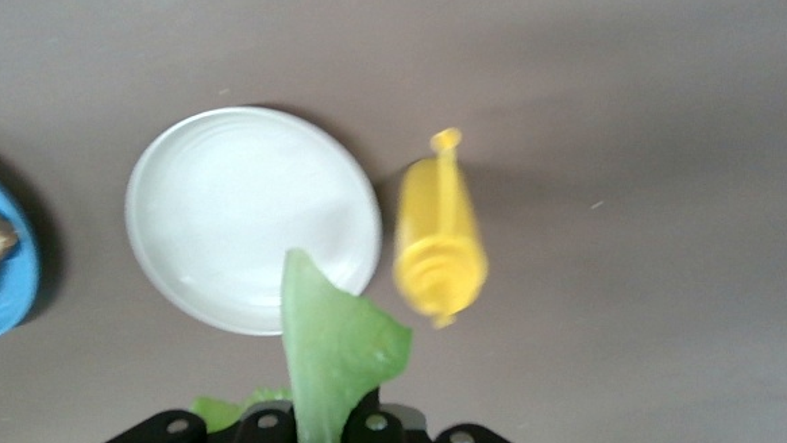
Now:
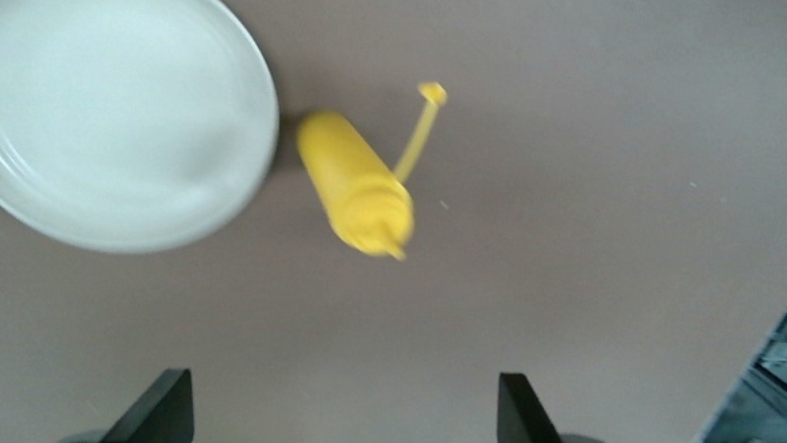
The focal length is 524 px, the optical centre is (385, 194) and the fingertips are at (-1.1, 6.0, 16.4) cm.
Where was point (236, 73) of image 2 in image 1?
[320, 160]
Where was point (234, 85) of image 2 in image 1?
[323, 171]
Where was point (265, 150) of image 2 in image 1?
[370, 217]
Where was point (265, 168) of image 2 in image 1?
[377, 231]
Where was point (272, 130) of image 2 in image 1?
[369, 198]
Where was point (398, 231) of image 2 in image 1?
[457, 287]
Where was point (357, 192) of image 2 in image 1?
[410, 261]
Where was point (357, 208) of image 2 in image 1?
[413, 276]
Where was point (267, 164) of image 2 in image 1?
[379, 227]
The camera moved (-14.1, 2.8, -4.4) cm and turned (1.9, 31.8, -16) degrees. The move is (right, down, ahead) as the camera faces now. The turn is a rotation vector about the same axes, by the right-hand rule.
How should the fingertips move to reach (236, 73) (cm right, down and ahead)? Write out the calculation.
Same point in image 1: (320, 160)
Lens distortion: small
Without the rotation = (320, 160) rotated by (-1.9, -31.8, 16) degrees = (-17, 102)
Disparity in x = -17 − 236 = -253 px
Pixels from centre = -17 − 385 = -402 px
Depth = (focal length × move right − pixels from centre × move ahead) / disparity = (524 × (-14.1) − (-402) × (-4.4)) / (-253) = (-7388.4 − 1768.8) / (-253) = -9157.2 / (-253) = 36.2 cm
Right of the camera = (x − centre x) × depth / focal length = (236 − 385) × 36.2 / 524 = -10.3 cm
Down from the camera = (y − centre y) × depth / focal length = (73 − 194) × 36.2 / 524 = -8.4 cm
Offset = (right, down, depth) − fingertips = (-10.3, -8.4, 36.2) − (-1.1, 6.0, 16.4) = (-9.2, -14.4, 19.8) cm
Would closing now pinch that exact spot? no
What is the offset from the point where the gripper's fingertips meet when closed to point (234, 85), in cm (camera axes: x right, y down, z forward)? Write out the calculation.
Same point in image 1: (323, 171)
Lens distortion: small
Without the rotation = (323, 171) rotated by (-1.9, -31.8, 16) degrees = (-17, 116)
Disparity in x = -17 − 234 = -251 px
Pixels from centre = -17 − 385 = -402 px
Depth = (focal length × move right − pixels from centre × move ahead) / disparity = (524 × (-14.1) − (-402) × (-4.4)) / (-251) = (-7388.4 − 1768.8) / (-251) = -9157.2 / (-251) = 36.5 cm
Right of the camera = (x − centre x) × depth / focal length = (234 − 385) × 36.5 / 524 = -10.5 cm
Down from the camera = (y − centre y) × depth / focal length = (85 − 194) × 36.5 / 524 = -7.6 cm
Offset = (right, down, depth) − fingertips = (-10.5, -7.6, 36.5) − (-1.1, 6.0, 16.4) = (-9.4, -13.6, 20.1) cm
Would closing now pinch that exact spot? no
